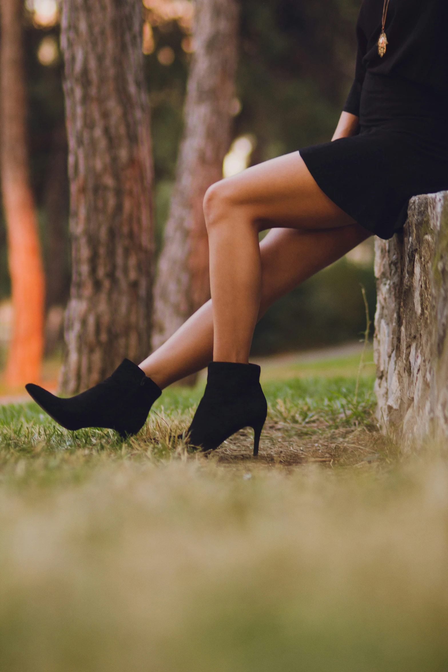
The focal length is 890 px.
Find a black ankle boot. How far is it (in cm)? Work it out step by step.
Position in the image: (104, 402)
Opposite edges: (43, 409), (160, 393)
Size in pixels = sqrt((160 - 43)^2 + (409 - 393)^2) = 118 px
Real size ≈ 24.5 cm
Distance = focal length * real size / size in pixels = 890 * 24.5 / 118 = 184.8 cm
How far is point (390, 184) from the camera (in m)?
1.741
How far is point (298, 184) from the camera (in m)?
1.754
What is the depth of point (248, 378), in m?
1.777
